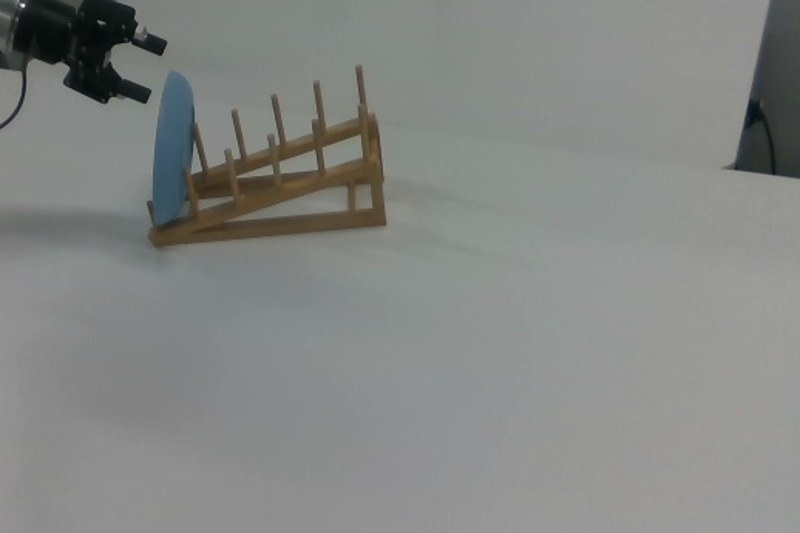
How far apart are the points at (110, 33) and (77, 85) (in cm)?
10.6
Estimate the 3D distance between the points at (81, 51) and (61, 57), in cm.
4.1
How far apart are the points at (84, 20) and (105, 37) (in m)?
0.03
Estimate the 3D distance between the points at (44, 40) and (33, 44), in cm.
1.4
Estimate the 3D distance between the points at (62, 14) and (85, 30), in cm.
3.2
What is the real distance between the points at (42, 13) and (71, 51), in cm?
6.1
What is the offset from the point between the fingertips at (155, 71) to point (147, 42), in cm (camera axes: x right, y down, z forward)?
-0.2, -3.0, -4.6
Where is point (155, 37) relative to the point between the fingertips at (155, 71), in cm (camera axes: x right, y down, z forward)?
0.7, -3.5, -4.1
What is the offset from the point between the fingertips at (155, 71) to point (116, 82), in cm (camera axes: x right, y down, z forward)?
-5.2, 1.1, 2.8
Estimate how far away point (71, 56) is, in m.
1.12
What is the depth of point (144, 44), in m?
1.08
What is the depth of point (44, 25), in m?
1.07
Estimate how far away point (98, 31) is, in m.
1.10
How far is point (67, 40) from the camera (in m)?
1.10
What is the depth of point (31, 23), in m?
1.07
